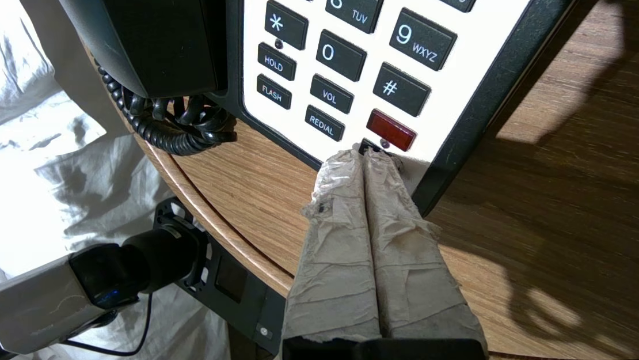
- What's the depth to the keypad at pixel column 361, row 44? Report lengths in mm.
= 98
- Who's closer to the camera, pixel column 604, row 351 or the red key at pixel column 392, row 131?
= red key at pixel column 392, row 131
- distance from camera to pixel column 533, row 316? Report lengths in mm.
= 150
